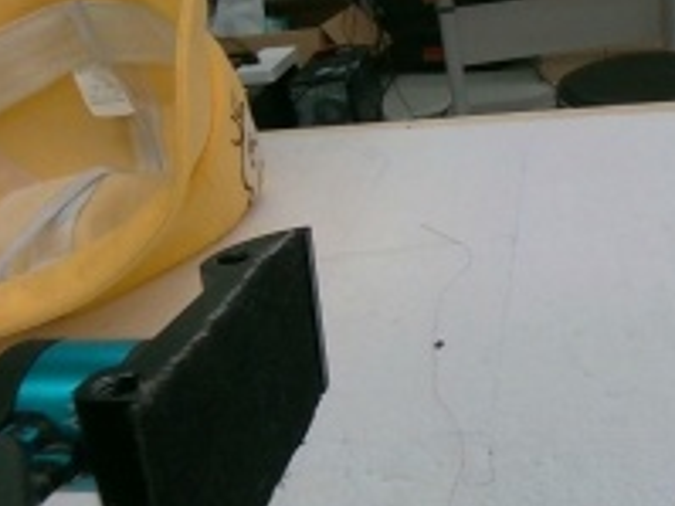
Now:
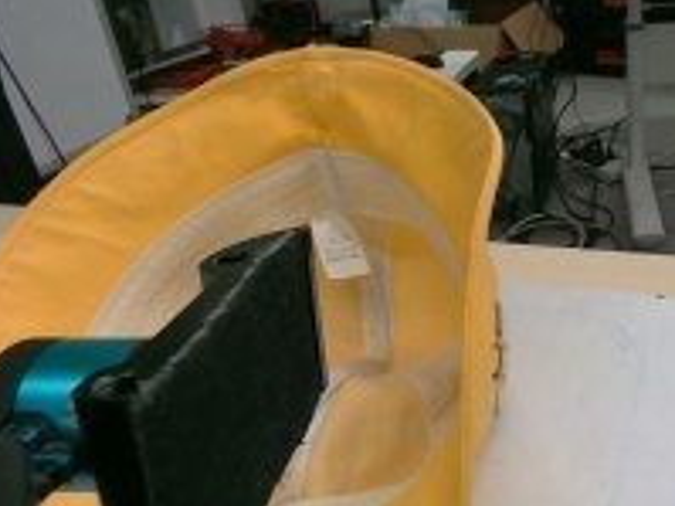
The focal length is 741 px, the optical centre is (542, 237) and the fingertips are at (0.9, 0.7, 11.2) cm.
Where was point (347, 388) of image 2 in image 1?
[110, 178]
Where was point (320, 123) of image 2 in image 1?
out of view
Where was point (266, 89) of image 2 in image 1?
out of view
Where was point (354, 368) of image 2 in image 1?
[116, 168]
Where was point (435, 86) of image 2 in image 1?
out of view
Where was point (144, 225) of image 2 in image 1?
out of view
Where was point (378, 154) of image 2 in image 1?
out of view
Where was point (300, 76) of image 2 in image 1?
out of view
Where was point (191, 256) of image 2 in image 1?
out of view
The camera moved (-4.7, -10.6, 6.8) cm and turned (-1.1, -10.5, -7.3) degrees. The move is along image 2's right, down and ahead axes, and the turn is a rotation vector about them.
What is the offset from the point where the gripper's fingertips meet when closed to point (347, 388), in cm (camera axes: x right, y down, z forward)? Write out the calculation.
Match in image 1: (110, 178)
Lens distortion: small
With the camera's turn undone = (110, 178) rotated by (1.1, 10.5, 7.3) degrees = (286, 127)
Parallax in y = 127 - 388 = -261 px
Pixels from centre = 127 - 237 = -110 px
Depth = (focal length · move down - pixels from centre · move ahead) / parallax = (741 · (-10.6) - (-110) · 6.8) / (-261) = (-7854.6 - (-748)) / (-261) = -7106.6 / (-261) = 27.2 cm
Right of the camera = (x - centre x) · depth / focal length = (347 - 542) · 27.2 / 741 = -7.2 cm
Down from the camera = (y - centre y) · depth / focal length = (388 - 237) · 27.2 / 741 = 5.5 cm
From the fingertips = (right, down, depth) - fingertips = (-7.2, 5.5, 27.2) - (0.9, 0.7, 11.2) = (-8.1, 4.8, 16.0) cm
Would closing now pinch that exact spot? no
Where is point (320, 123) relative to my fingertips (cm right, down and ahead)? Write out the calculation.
Match in image 1: out of view, so can't triangulate
Depth by eye ≈ 30.6 cm
Right of the camera = (x - centre x) · depth / focal length = (320 - 542) · 30.6 / 741 = -9.2 cm
Down from the camera = (y - centre y) · depth / focal length = (123 - 237) · 30.6 / 741 = -4.7 cm
From the fingertips = (right, down, depth) - fingertips = (-9.2, -4.7, 30.6) - (0.9, 0.7, 11.2) = (-10.1, -5.4, 19.4) cm
Would closing now pinch that exact spot? no
